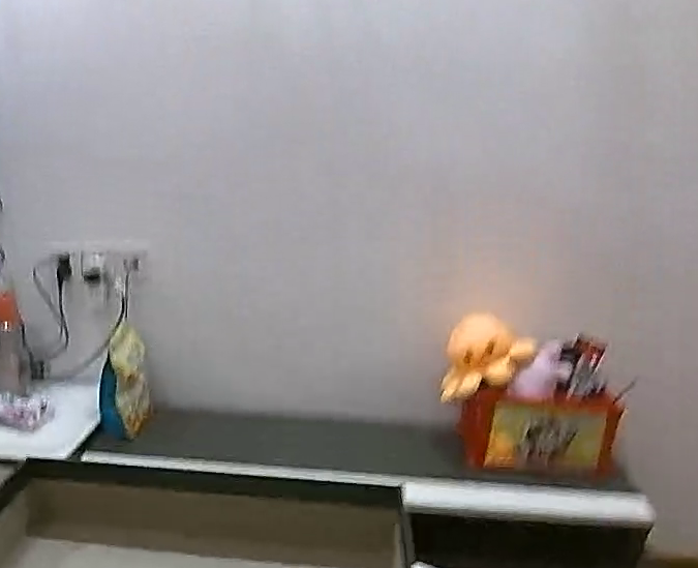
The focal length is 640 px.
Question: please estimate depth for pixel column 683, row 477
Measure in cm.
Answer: Depth: 143.9 cm.

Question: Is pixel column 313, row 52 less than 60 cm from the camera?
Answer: nope

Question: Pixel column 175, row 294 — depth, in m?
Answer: 1.376 m or so.

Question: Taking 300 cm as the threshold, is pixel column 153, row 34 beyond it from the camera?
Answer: nope

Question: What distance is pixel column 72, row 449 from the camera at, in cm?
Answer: The depth is 110.6 cm.

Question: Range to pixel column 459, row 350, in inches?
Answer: 49.5 in from the camera.

